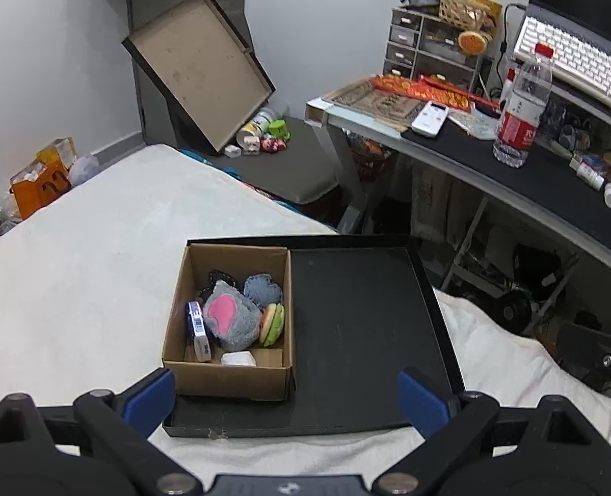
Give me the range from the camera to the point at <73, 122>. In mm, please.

1492 millimeters

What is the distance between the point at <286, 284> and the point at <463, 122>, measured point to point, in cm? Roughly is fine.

47 centimeters

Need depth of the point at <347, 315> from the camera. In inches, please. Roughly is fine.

23 inches

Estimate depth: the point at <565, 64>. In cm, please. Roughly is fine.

52 centimeters

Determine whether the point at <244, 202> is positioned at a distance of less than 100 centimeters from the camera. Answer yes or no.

yes

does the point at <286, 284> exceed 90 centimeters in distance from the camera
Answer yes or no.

no

